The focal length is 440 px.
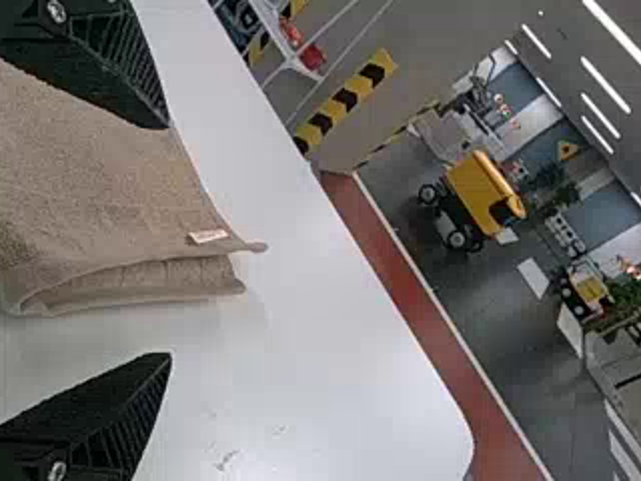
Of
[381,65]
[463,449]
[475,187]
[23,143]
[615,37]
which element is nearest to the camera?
[23,143]

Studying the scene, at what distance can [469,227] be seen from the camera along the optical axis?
407.7cm

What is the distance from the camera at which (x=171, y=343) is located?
27.6 cm

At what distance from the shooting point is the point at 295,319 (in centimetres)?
37.8

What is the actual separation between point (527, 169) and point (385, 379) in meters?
11.530

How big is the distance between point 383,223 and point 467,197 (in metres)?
1.225

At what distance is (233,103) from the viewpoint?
1.755ft

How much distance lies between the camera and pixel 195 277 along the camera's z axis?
310 millimetres

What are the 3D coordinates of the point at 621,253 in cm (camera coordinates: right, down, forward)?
(743.1, 32.1, 1027.4)

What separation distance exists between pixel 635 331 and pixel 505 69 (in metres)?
6.618

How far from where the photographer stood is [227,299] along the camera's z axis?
334 millimetres

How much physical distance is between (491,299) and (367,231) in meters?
1.973

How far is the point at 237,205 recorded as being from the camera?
415 millimetres

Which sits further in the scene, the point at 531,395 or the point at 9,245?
the point at 531,395

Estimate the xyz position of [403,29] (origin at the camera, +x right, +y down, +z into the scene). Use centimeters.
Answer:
(41.2, -104.6, 211.8)

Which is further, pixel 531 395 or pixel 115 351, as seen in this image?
pixel 531 395

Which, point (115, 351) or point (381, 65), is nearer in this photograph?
point (115, 351)

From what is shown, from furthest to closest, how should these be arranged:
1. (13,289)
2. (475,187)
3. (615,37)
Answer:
1. (615,37)
2. (475,187)
3. (13,289)

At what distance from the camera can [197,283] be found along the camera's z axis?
12.13 inches

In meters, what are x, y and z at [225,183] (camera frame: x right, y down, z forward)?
(-0.091, -0.055, 0.422)

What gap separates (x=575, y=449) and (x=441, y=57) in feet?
10.154

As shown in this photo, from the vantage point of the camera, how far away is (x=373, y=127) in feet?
8.799

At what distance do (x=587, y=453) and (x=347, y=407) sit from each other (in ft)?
13.324
